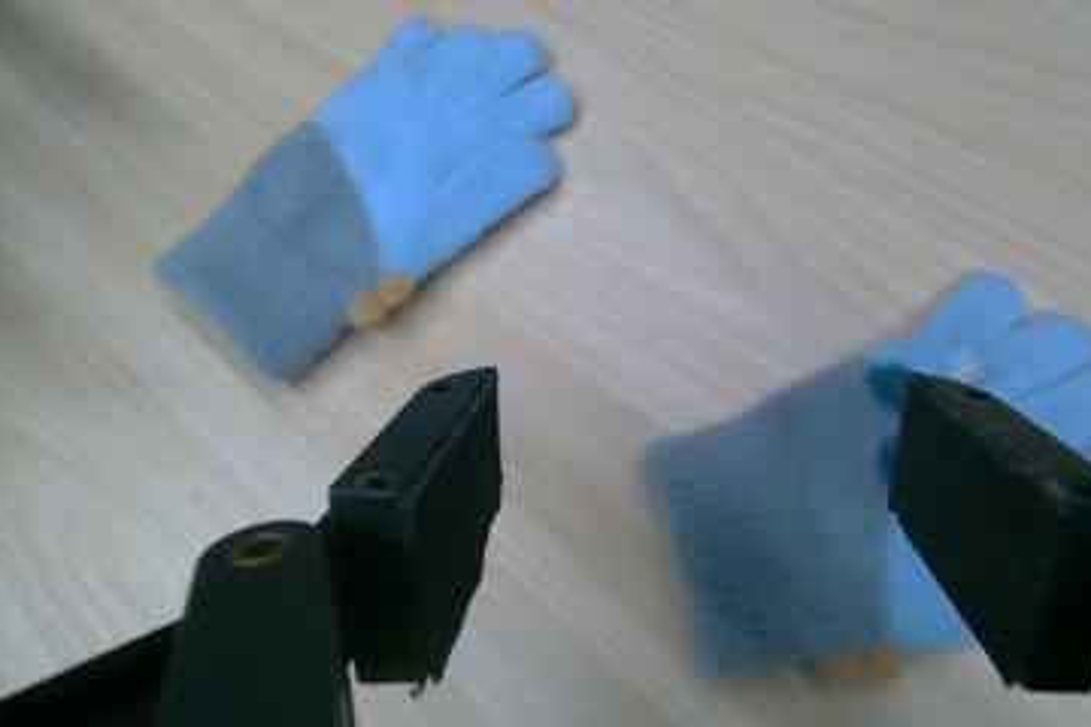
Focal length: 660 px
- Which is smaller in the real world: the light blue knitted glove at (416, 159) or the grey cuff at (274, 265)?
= grey cuff
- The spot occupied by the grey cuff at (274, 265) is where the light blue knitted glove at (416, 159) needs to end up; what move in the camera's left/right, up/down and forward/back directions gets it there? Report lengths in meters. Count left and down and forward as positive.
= +0.035, +0.035, -0.017
